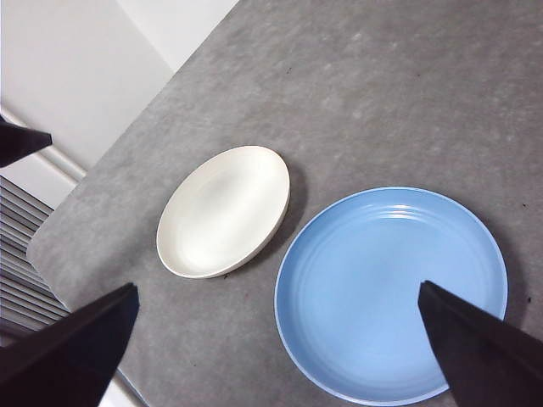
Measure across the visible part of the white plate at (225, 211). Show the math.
Actual size: about 19.5 cm
Edges: (168, 269), (280, 157)
Apparent size = sqrt((280 - 168)^2 + (269 - 157)^2) = 158 px
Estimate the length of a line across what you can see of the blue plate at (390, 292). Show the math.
Actual size: about 19.6 cm
Edges: (314, 383), (458, 203)
Apparent size = sqrt((458 - 314)^2 + (383 - 203)^2) = 231 px
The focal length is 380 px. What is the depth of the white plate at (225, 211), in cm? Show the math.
Distance from the camera = focal length * actual size / apparent size = 380 * 19.5 / 158 = 46.9 cm
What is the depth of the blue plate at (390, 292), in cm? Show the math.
Distance from the camera = focal length * actual size / apparent size = 380 * 19.6 / 231 = 32.2 cm
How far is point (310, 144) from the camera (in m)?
0.51
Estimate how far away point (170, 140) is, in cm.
69.5
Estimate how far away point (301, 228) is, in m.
0.44
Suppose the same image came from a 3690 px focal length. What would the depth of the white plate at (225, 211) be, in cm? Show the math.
Distance from the camera = focal length * actual size / apparent size = 3690 * 19.5 / 158 = 455.4 cm
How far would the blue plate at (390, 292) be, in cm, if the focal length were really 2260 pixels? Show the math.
Distance from the camera = focal length * actual size / apparent size = 2260 * 19.6 / 231 = 191.8 cm
